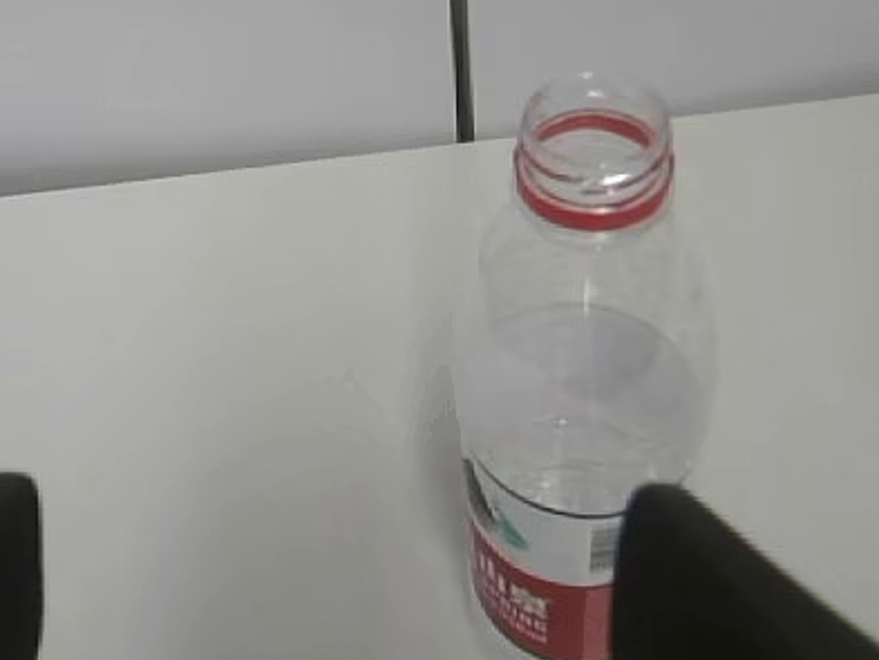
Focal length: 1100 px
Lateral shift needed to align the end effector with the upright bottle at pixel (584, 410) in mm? 56 mm to the right.
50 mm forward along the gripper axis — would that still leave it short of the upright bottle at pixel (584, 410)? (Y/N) Y.
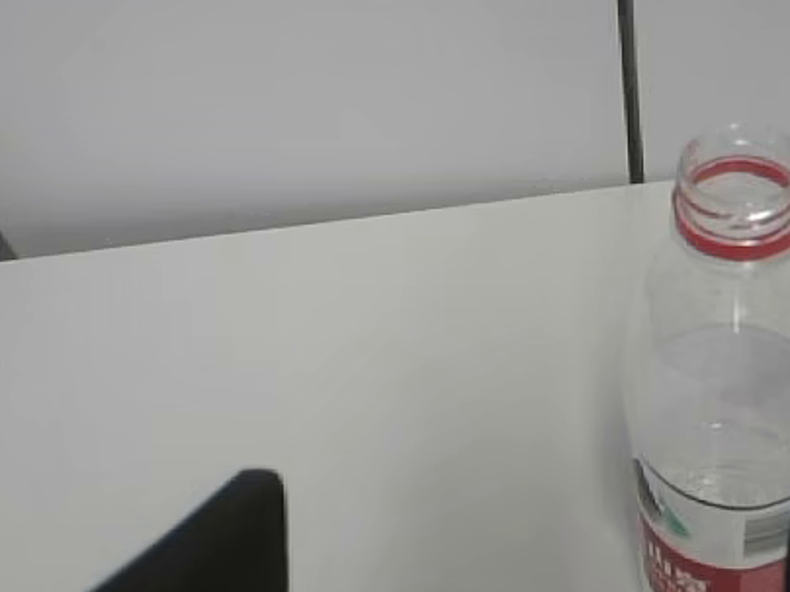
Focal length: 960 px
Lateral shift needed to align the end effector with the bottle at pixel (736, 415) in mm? 50 mm to the right.
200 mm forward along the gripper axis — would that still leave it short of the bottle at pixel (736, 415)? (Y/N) N.
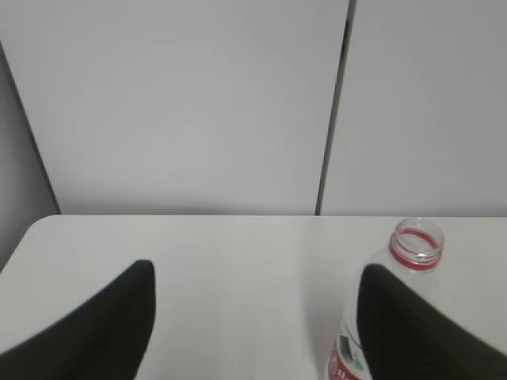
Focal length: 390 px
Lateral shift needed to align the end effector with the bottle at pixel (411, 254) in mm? 91 mm to the right.
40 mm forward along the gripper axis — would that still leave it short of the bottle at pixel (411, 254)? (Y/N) Y.
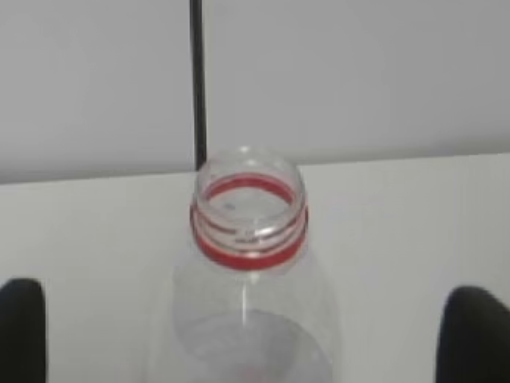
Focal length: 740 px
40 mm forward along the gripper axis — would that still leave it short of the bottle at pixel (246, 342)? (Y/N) Y.
